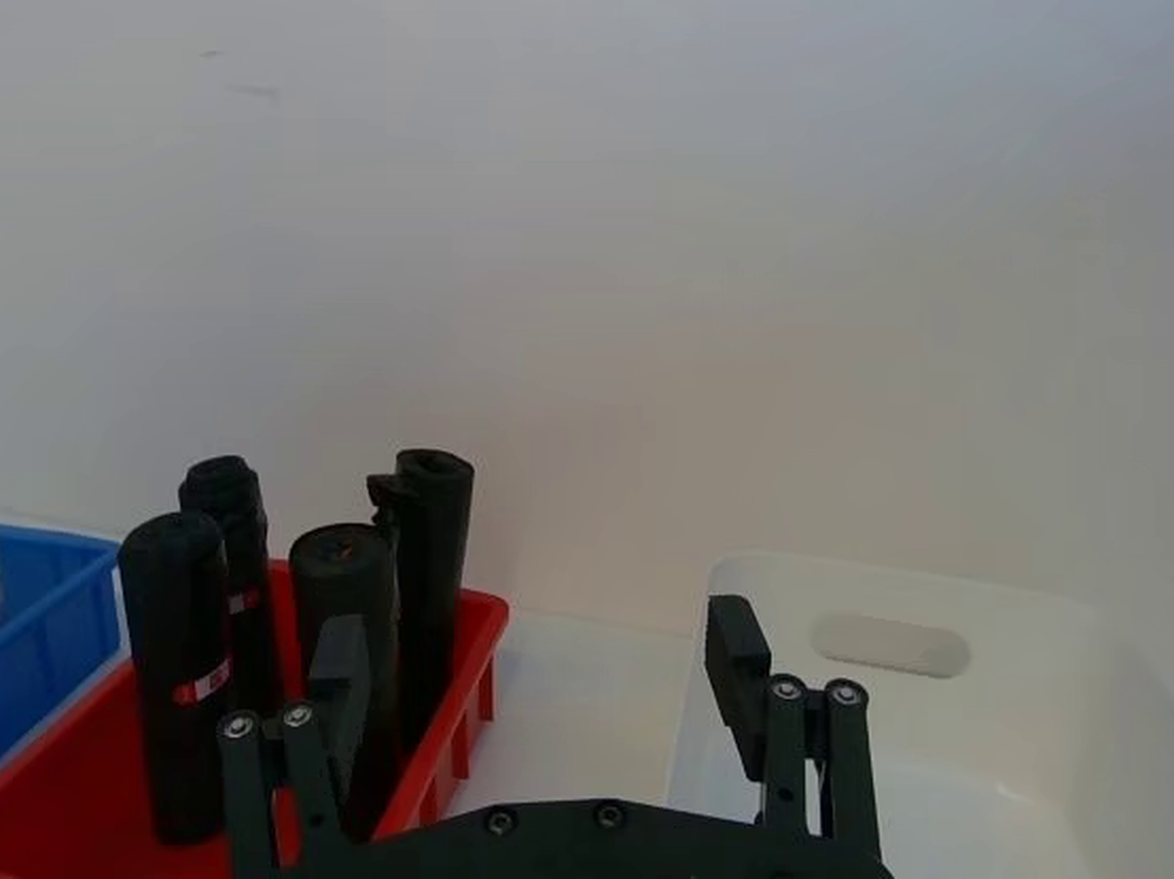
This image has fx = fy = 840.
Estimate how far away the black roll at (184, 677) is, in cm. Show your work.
Physical size ≈ 4.0 cm
Endpoints: (136, 682), (229, 674)
Size in pixels = √((229 - 136)² + (682 - 674)²) = 93 px
Depth = focal length · physical size / size in pixels = 840 · 4.0 / 93 = 36.1 cm
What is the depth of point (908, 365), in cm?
47.3
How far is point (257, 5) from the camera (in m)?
0.52
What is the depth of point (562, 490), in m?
0.57
